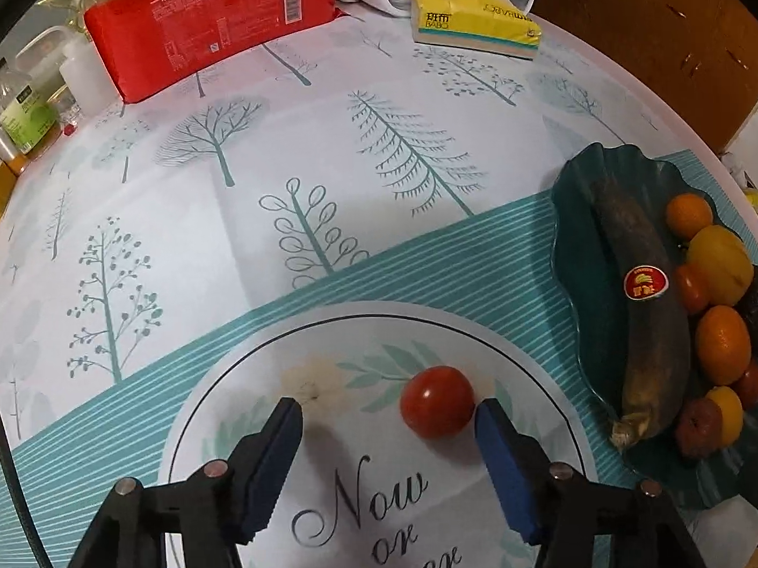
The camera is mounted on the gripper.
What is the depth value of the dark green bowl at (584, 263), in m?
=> 0.141 m
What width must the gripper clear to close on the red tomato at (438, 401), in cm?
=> 2.7 cm
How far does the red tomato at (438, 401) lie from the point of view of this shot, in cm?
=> 11.0 cm
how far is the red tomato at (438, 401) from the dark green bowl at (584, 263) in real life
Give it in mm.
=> 103 mm
